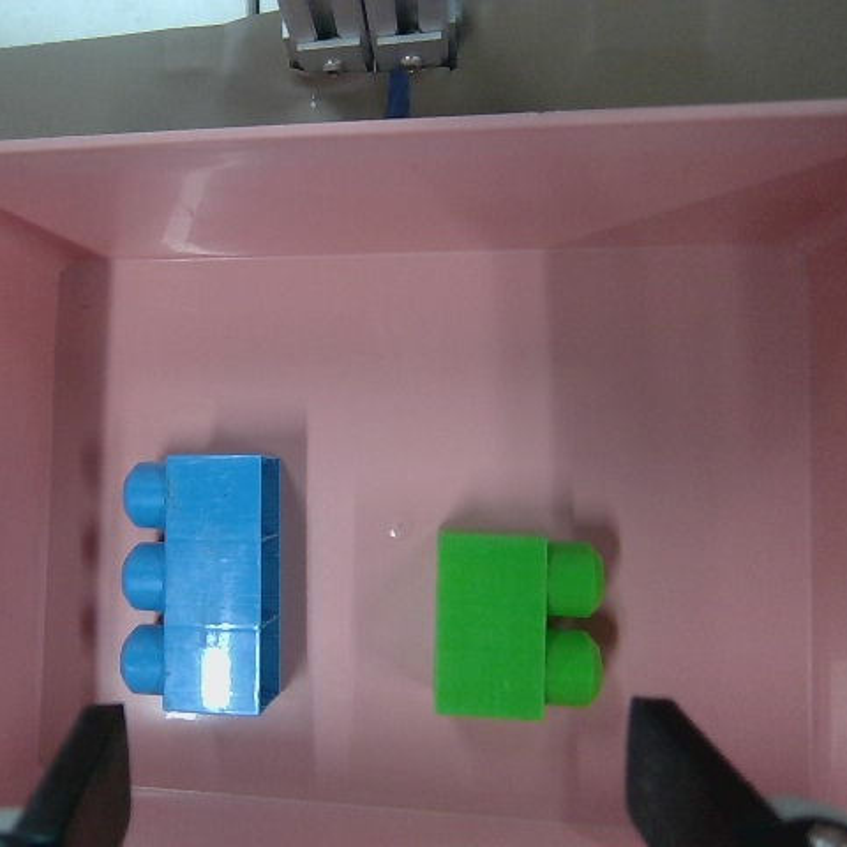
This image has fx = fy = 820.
<question>Determine whether the green brick located at column 507, row 625 is within 2 inches of the end-effector fingertips.</question>
<answer>No</answer>
